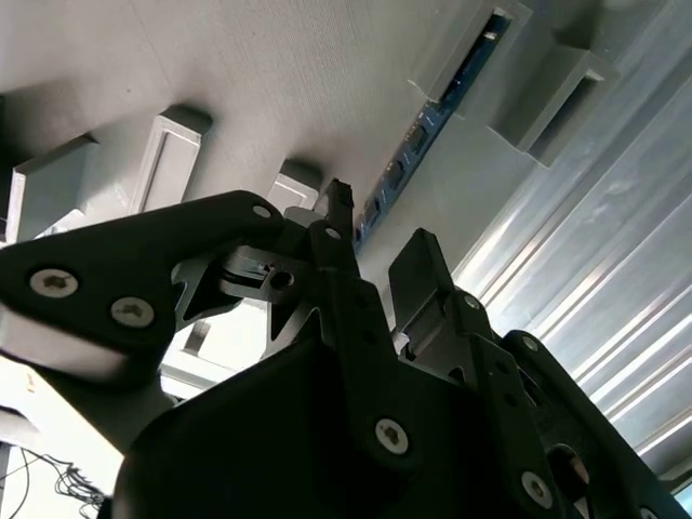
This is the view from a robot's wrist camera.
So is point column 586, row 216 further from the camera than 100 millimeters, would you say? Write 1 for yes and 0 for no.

1

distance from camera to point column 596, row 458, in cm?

Approximately 9.0 centimeters.

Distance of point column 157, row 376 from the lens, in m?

Approximately 0.073 meters.

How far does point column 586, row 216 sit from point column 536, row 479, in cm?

Approximately 15.0 centimeters.

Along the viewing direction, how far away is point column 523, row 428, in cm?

Approximately 8.0 centimeters.

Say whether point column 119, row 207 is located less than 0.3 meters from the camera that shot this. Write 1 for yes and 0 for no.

1

